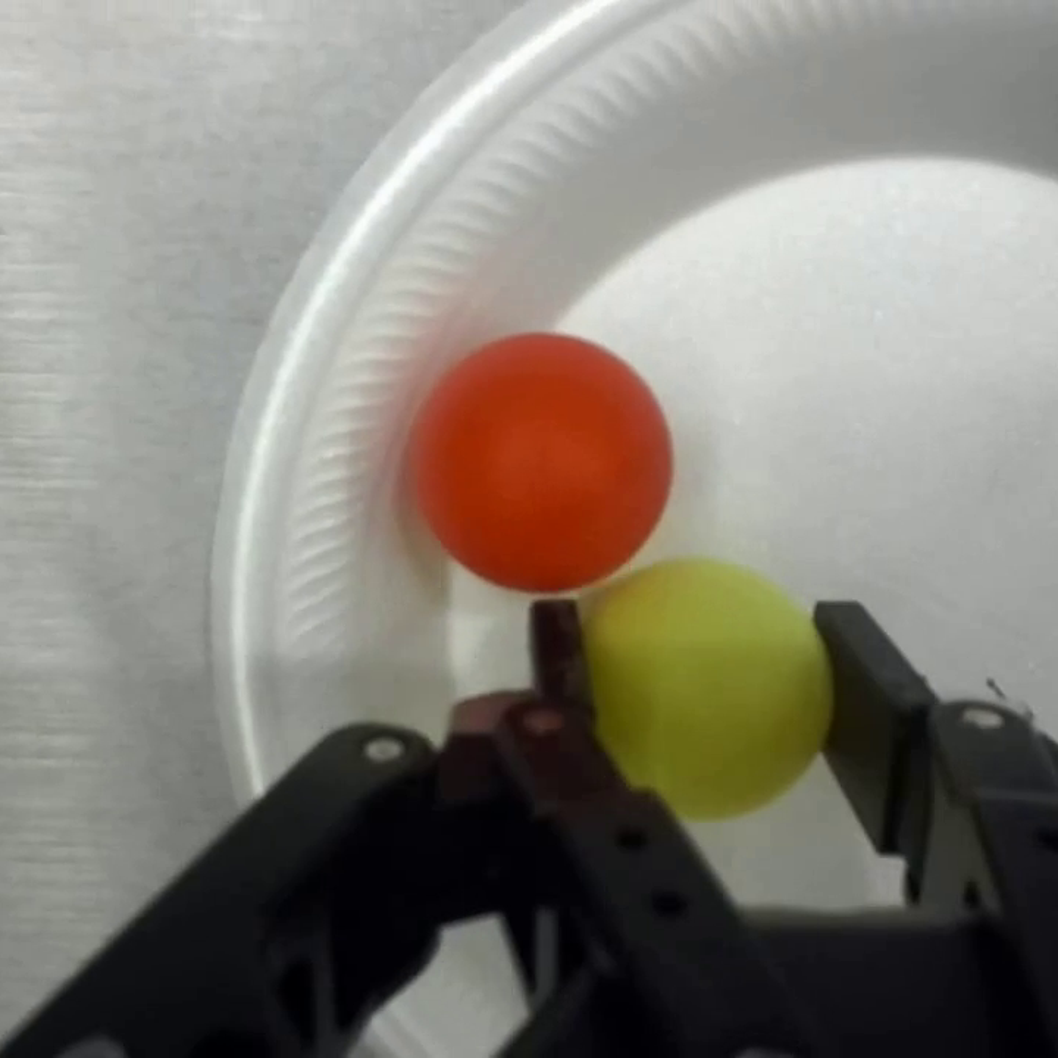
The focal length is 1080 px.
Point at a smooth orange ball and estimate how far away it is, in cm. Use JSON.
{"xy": [545, 463], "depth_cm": 15.4}
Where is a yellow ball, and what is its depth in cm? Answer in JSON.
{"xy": [710, 707], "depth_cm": 15.5}
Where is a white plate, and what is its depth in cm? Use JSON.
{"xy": [296, 484], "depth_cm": 16.3}
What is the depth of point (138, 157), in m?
0.178
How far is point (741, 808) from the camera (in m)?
0.162
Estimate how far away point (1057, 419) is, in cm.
18.3
